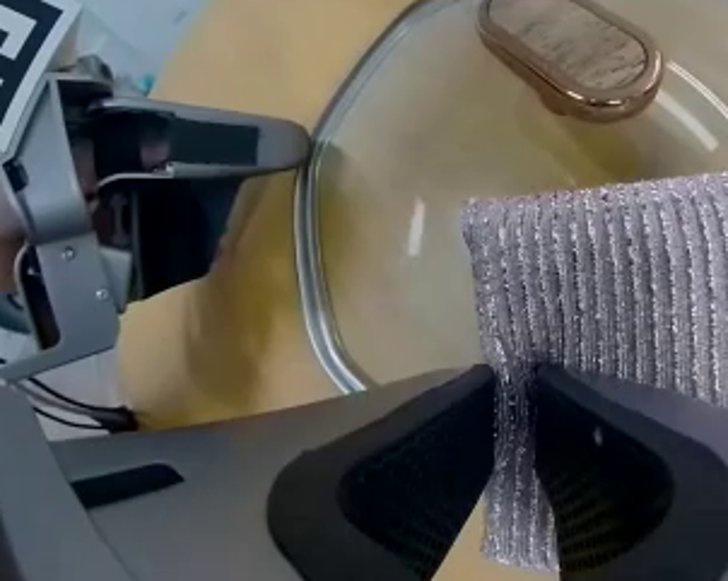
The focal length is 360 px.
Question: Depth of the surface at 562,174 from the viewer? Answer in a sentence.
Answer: The distance from the camera to the surface at 562,174 is 5.4in.

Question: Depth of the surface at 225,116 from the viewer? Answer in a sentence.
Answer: The distance from the camera to the surface at 225,116 is 6.6in.

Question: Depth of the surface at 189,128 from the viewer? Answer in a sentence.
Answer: The distance from the camera to the surface at 189,128 is 6.2in.

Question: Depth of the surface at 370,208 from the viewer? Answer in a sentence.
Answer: The distance from the camera to the surface at 370,208 is 7.6in.

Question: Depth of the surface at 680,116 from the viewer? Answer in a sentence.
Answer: The distance from the camera to the surface at 680,116 is 4.2in.

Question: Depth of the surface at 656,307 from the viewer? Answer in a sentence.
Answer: The distance from the camera to the surface at 656,307 is 3.3in.

